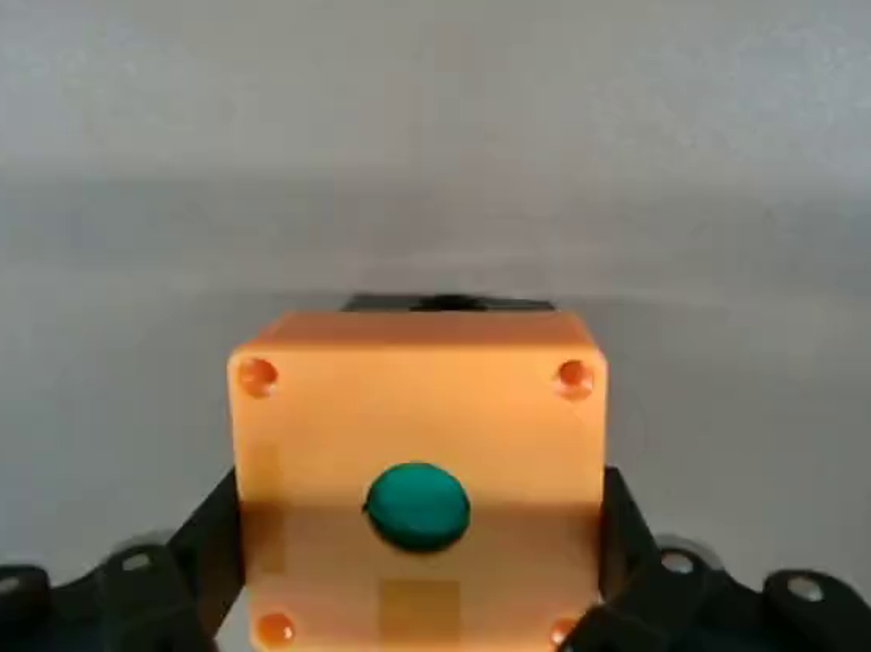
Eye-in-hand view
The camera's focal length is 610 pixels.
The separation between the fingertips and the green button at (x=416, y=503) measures 1.1 in.
